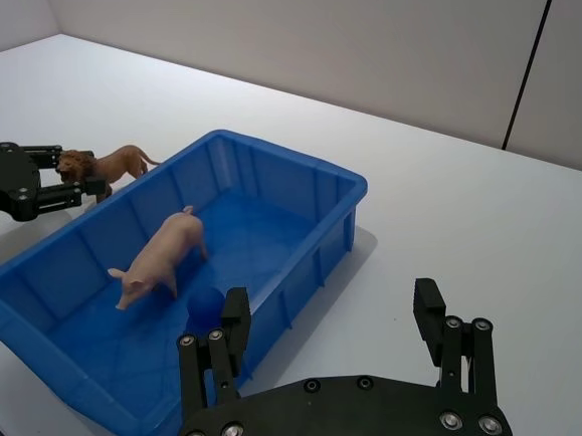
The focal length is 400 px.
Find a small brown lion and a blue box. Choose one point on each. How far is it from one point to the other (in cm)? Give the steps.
Small brown lion: pixel (76, 165), depth ≈ 38.0 cm
Blue box: pixel (275, 207), depth ≈ 41.1 cm
Offset in the image plane ≈ 19.4 cm
Depth offset = 41.1 - 38.0 = 3.1 cm
Total distance = √(offset in the image plane² + depth offset²) = √(19.4² + 3.1²) = 19.6 cm
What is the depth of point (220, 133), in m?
0.399
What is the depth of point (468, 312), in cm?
31.2
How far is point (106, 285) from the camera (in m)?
0.339
